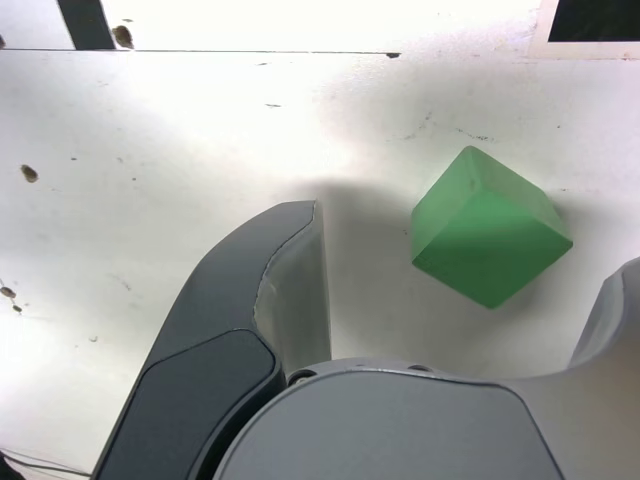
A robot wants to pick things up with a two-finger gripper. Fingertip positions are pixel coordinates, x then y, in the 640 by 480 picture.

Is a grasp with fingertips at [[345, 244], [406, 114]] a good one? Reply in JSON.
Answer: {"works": false, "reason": "misses"}

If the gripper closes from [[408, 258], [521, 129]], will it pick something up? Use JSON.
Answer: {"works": true}

